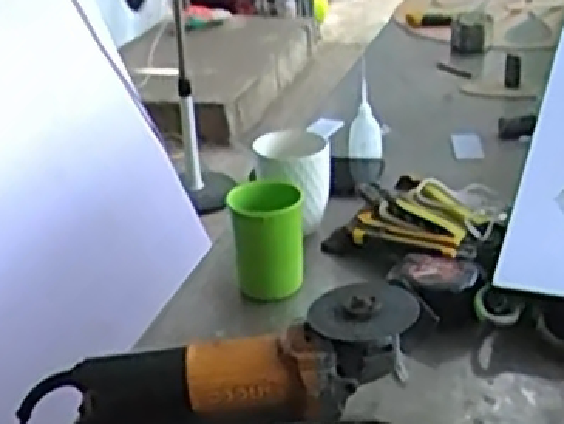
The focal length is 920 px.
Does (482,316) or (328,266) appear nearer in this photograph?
(482,316)

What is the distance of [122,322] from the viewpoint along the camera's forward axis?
1.760m

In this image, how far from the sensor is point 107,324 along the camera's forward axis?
1.736 metres

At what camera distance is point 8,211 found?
1679mm

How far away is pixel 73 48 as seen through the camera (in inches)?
75.56

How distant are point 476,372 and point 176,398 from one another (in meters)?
0.266

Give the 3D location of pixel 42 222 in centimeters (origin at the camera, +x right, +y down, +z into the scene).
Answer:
(-44.7, 1.9, 173.8)

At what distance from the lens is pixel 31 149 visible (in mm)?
1775

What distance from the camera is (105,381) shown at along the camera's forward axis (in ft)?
2.454

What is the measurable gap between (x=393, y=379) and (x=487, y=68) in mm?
785

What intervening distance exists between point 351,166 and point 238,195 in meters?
0.303

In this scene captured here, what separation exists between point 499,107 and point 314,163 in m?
0.456

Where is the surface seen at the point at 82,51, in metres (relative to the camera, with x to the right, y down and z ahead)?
(-0.415, -0.333, 1.935)

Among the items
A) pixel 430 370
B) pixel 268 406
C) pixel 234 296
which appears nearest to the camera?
pixel 268 406

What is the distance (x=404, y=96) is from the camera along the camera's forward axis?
1430 mm

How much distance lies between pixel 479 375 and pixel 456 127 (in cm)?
55.8

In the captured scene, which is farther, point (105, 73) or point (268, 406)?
point (105, 73)

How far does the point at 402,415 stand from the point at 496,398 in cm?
8.4

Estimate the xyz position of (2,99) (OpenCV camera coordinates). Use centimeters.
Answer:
(-51.3, -20.6, 170.9)

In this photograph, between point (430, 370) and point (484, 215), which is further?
point (484, 215)

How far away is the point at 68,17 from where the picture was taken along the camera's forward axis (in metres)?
1.908

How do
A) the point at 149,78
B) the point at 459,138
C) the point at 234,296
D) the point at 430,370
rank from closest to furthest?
1. the point at 430,370
2. the point at 234,296
3. the point at 459,138
4. the point at 149,78

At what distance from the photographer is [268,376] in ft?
2.428
